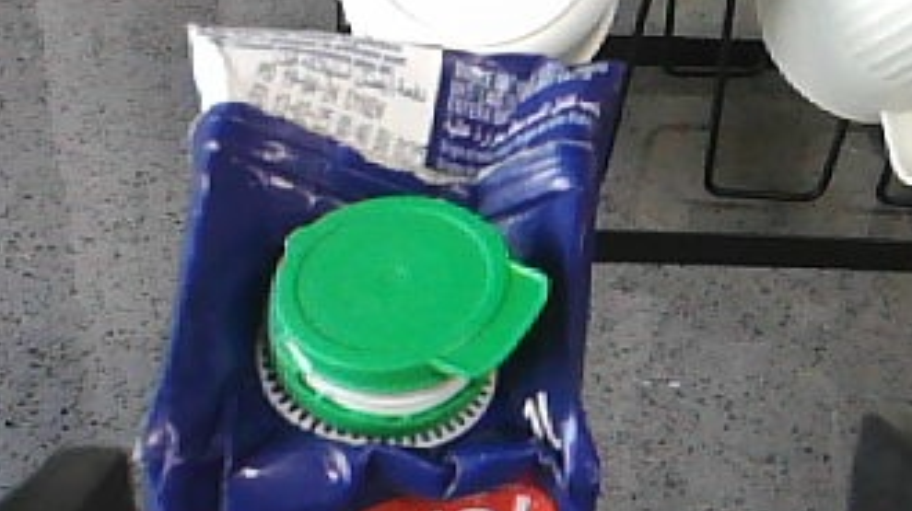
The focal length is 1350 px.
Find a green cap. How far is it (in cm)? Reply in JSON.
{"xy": [404, 302], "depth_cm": 16.7}
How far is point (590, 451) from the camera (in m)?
0.17
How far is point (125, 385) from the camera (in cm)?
40.3
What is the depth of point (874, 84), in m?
0.42
